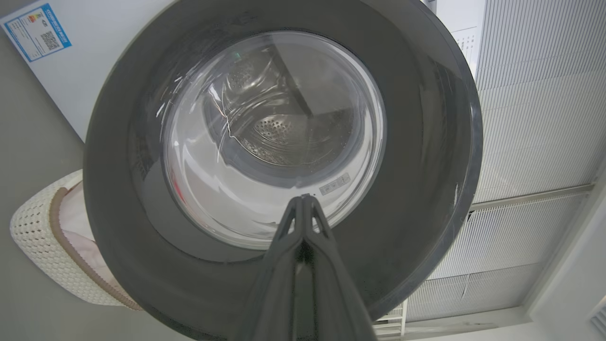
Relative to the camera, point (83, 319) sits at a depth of 44.1 cm.
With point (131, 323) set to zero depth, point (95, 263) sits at -15.4 cm.
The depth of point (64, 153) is 44.2 cm.
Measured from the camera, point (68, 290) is 40.1 cm away.
